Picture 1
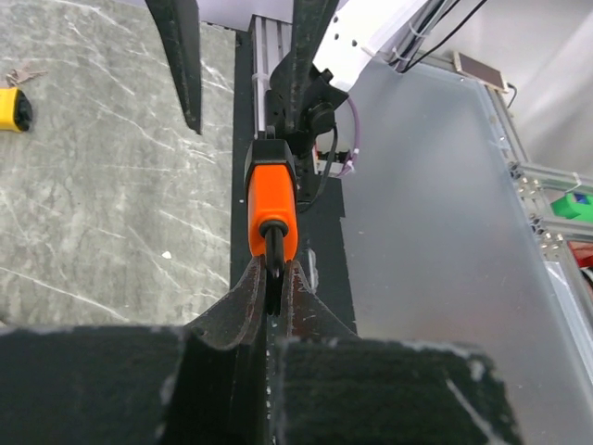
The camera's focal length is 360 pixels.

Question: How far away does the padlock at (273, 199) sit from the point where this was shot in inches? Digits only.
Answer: 5.5

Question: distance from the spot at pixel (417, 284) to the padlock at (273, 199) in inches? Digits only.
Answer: 16.5

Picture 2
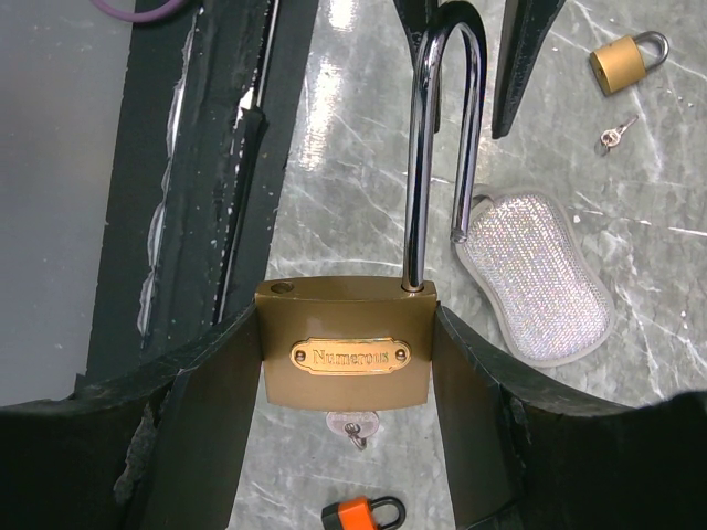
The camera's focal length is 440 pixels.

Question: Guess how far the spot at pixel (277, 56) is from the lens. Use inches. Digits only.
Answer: 15.0

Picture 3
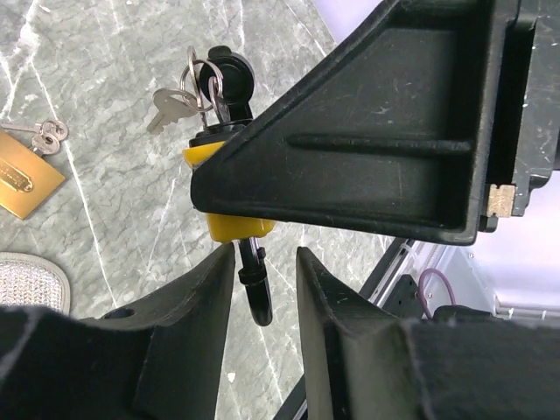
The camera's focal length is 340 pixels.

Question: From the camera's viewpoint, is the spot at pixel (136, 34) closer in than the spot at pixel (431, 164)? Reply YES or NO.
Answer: NO.

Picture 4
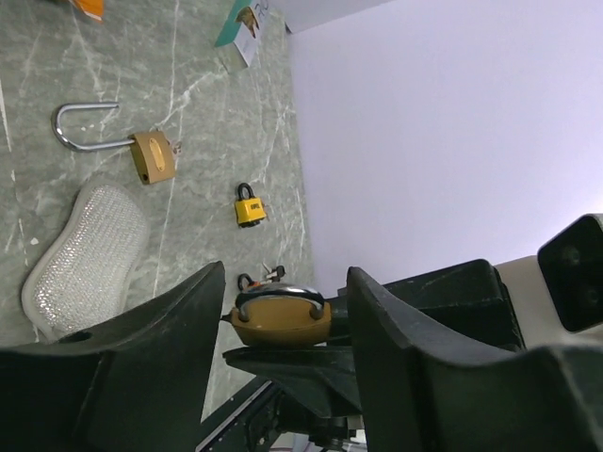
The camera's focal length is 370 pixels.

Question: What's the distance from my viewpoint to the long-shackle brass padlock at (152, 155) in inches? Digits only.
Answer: 16.5

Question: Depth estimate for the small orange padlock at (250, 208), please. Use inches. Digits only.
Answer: 22.8

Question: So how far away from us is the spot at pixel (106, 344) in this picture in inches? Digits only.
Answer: 2.7

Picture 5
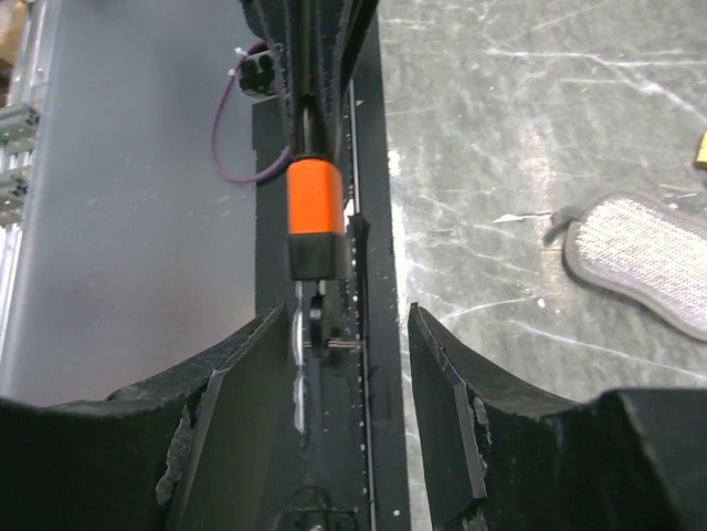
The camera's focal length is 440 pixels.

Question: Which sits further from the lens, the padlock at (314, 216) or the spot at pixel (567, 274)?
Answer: spot at pixel (567, 274)

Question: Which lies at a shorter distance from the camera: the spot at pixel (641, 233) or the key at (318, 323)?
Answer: key at (318, 323)

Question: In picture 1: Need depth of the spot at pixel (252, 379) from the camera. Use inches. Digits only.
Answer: 2.4

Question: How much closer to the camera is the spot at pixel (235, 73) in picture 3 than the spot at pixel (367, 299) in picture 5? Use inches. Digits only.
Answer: 12.4

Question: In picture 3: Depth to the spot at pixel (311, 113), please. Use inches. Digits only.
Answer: 3.9

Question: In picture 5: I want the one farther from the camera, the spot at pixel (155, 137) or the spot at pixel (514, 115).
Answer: spot at pixel (155, 137)

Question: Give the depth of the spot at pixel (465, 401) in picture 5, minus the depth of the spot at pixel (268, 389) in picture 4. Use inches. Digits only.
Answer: -21.7

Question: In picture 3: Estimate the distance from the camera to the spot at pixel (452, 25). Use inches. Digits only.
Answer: 3.5

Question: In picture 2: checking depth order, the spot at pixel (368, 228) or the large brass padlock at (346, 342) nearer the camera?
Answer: large brass padlock at (346, 342)

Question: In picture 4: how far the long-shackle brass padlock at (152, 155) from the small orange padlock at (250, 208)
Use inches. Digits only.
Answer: 7.6

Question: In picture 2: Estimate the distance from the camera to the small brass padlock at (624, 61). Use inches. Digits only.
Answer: 13.5

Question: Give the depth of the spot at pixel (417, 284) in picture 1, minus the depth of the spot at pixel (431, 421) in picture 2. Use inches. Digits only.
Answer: 4.6

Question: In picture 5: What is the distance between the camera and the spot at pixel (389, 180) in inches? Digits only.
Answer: 18.5

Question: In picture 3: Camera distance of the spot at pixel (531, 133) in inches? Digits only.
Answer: 3.4

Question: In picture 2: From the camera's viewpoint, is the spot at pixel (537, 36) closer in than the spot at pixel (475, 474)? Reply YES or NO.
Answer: NO.

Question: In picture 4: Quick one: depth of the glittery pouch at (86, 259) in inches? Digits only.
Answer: 13.2

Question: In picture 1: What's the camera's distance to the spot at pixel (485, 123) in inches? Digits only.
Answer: 29.8

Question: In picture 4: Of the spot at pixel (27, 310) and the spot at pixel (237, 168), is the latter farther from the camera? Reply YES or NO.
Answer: YES.

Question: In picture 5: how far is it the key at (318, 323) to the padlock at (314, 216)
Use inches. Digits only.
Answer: 1.5

